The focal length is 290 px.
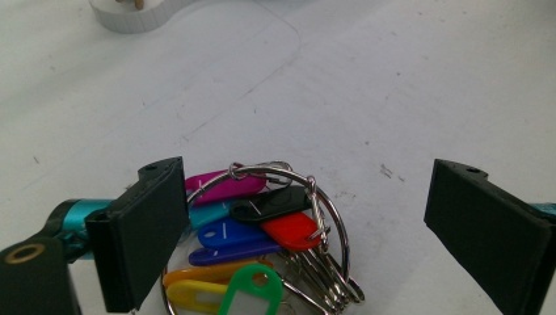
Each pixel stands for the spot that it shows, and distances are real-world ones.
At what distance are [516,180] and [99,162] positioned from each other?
24.9 cm

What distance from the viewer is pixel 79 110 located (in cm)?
17.7

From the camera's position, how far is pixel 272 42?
0.217 meters

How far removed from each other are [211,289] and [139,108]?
0.123 meters

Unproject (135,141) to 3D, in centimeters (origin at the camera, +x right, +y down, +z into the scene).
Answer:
(-8.5, -1.0, 16.9)

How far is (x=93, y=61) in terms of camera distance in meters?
0.197

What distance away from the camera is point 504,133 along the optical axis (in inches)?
7.49

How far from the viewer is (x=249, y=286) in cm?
11.4

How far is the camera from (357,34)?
22.8 centimetres

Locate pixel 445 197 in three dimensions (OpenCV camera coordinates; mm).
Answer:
(52, 13, 89)

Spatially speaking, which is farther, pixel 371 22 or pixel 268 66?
pixel 371 22

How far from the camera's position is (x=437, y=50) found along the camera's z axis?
0.226 m

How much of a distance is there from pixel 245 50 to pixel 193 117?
2.72 inches

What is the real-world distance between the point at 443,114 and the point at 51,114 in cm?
25.4

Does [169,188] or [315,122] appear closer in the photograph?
[169,188]

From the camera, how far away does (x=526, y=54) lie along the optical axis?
0.230 meters

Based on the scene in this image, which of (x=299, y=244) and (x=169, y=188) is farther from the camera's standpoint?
(x=299, y=244)

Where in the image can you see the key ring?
[262,242]
